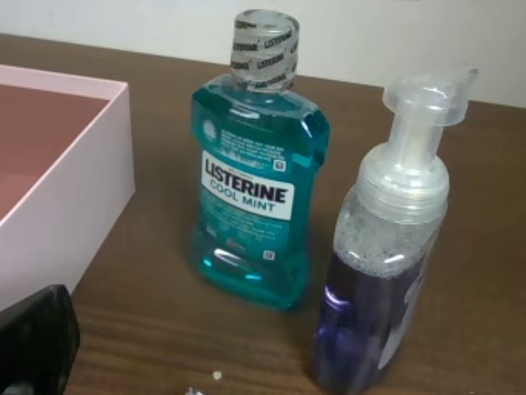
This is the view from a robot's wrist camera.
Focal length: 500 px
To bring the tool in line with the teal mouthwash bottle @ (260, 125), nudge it left.
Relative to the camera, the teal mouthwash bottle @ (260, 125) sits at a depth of 24.4 cm.
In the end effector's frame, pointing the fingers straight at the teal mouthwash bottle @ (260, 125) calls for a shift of 2.8 cm left and 2.8 cm down.
